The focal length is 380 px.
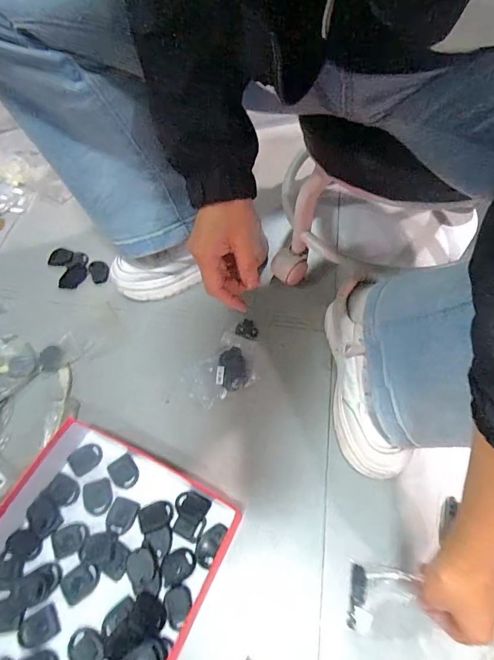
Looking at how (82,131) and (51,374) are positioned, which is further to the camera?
(51,374)

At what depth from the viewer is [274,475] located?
47.3 centimetres

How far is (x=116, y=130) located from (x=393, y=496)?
51.4 centimetres

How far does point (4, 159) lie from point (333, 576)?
0.888 m

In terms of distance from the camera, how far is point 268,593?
16.21 inches

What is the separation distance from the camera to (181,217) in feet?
1.645

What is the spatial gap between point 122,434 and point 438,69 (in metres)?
0.507

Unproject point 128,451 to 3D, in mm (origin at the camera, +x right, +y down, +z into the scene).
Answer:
(-149, 152, 484)

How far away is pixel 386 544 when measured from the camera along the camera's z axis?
429 mm

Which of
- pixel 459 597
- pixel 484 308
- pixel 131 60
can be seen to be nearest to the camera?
pixel 484 308

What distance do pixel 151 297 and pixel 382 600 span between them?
0.480 metres

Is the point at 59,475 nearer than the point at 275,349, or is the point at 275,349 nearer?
the point at 59,475

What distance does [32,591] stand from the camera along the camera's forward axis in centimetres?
40.8

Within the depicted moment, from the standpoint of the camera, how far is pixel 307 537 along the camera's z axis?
43.6cm

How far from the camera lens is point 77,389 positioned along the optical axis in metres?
0.534

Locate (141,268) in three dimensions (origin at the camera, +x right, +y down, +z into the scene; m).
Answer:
(-0.157, -0.091, 0.569)

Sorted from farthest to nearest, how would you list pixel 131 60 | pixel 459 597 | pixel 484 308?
1. pixel 131 60
2. pixel 459 597
3. pixel 484 308

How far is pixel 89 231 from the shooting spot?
685 millimetres

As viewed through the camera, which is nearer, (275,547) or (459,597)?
(459,597)

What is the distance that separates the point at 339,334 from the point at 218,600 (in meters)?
0.327

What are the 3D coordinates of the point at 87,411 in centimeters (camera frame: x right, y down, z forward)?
(-21.7, 11.1, 52.3)

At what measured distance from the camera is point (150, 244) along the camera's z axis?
20.03 inches

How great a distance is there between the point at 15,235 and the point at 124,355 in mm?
343
